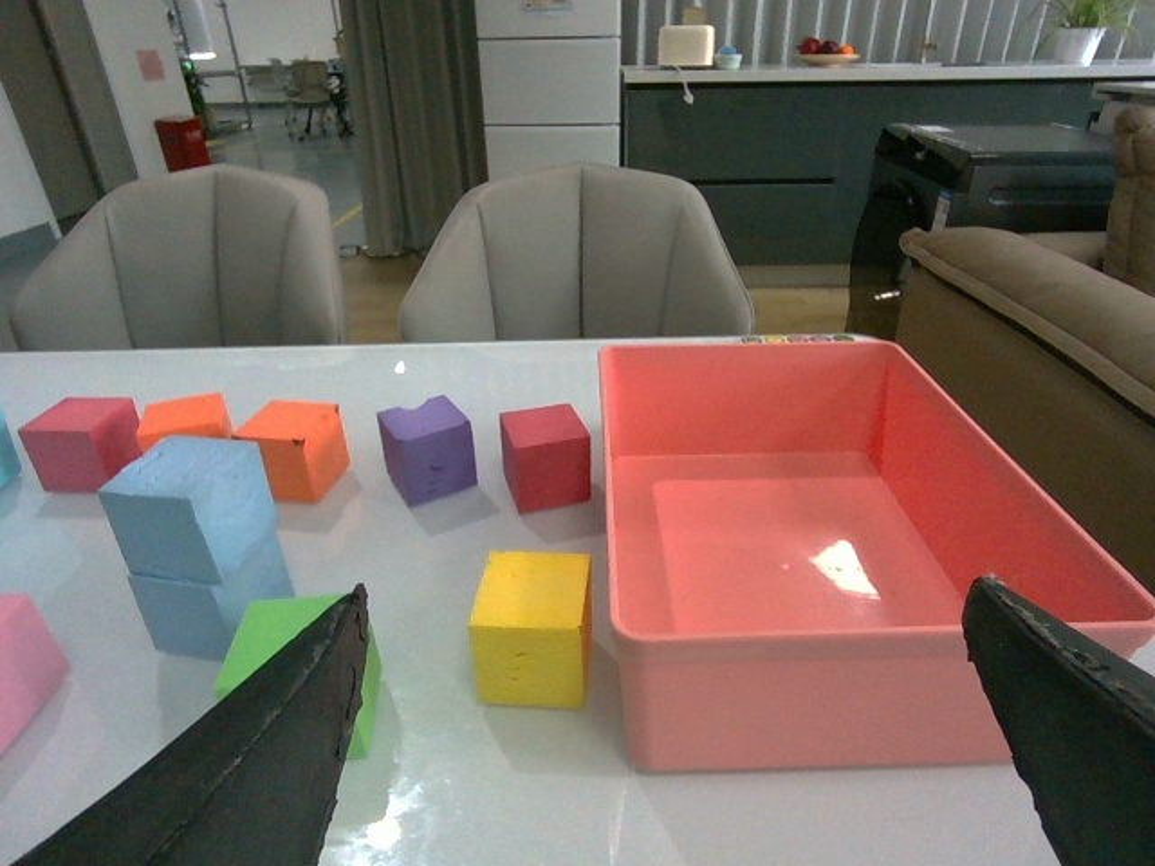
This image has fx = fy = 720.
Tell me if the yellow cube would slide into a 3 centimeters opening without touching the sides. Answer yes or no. no
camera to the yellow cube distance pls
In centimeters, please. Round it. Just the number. 39
